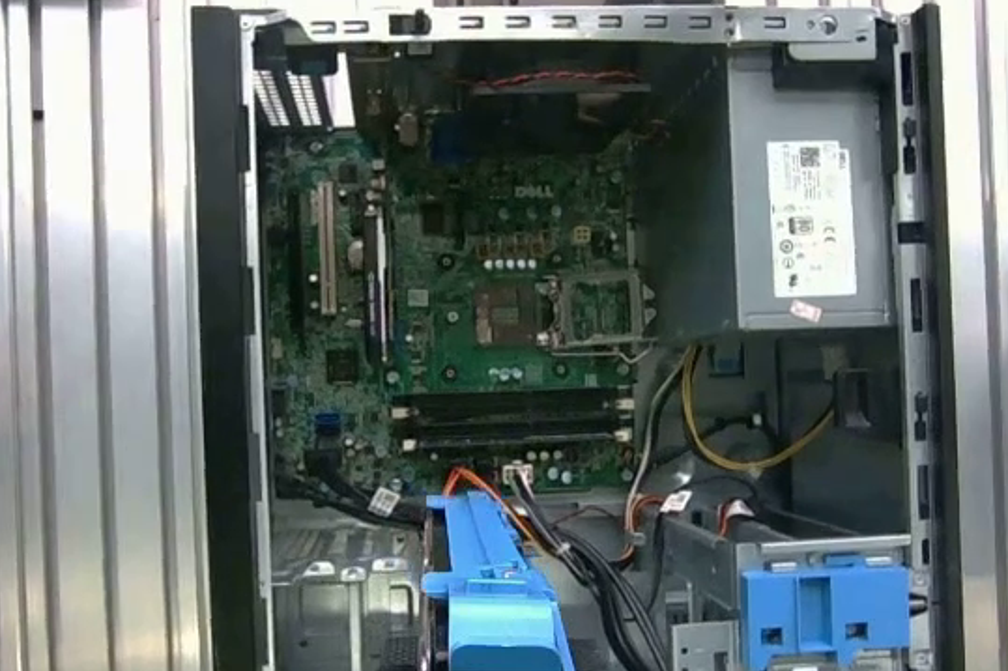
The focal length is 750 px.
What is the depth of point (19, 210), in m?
0.502
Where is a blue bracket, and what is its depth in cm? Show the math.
Position in the image: (846, 608)
Edges: (742, 617), (907, 606)
Apparent size = sqrt((907 - 742)^2 + (617 - 606)^2) = 165 px
Actual size ≈ 8.2 cm
Depth = focal length * actual size / apparent size = 750 * 8.2 / 165 = 37.3 cm
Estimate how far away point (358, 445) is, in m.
0.487
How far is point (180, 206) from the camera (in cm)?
50.8
